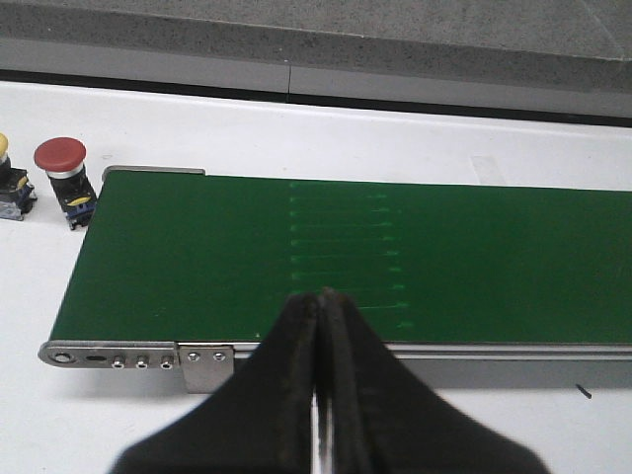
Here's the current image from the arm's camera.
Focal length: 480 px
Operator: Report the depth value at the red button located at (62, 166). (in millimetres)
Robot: 383
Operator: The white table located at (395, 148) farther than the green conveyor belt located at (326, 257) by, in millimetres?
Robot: 198
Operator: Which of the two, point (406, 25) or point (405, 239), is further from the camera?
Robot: point (406, 25)
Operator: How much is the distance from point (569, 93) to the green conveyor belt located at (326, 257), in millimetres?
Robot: 417
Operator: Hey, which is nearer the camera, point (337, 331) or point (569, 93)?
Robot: point (337, 331)
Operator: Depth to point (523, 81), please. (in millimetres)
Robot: 565
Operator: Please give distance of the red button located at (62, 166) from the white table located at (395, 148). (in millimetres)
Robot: 338
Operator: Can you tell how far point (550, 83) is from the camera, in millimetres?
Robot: 567
